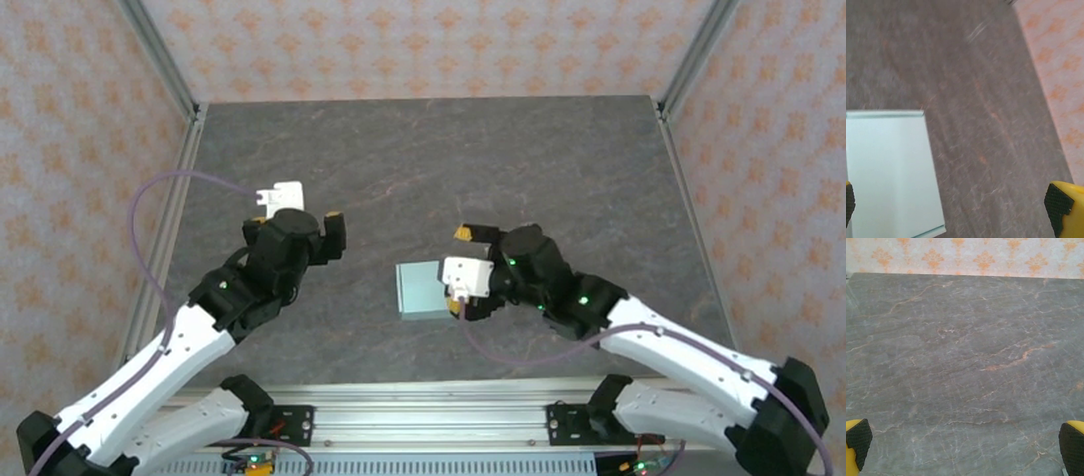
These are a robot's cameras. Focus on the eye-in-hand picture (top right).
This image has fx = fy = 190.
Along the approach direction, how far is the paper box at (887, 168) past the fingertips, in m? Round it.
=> Approximately 0.10m
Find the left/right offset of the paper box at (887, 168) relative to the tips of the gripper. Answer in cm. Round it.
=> Left: 7cm
